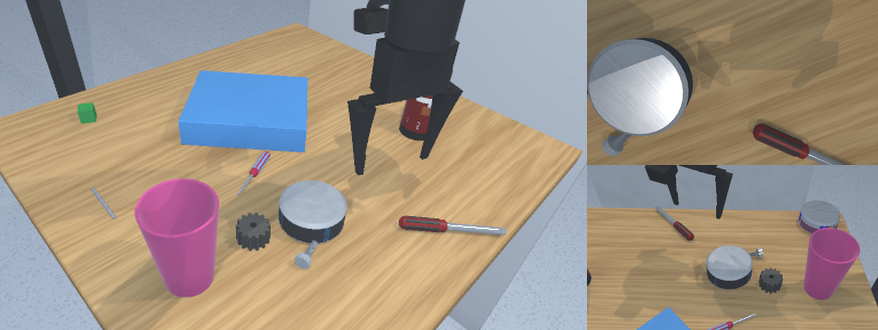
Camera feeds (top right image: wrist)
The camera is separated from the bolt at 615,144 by two hundred twenty-six millimetres.
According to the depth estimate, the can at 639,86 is one hundred ninety millimetres from the camera.
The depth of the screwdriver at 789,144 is two hundred twenty-seven millimetres.
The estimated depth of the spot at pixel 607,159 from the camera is two hundred forty-four millimetres.
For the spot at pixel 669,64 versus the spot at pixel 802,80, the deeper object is the spot at pixel 802,80.
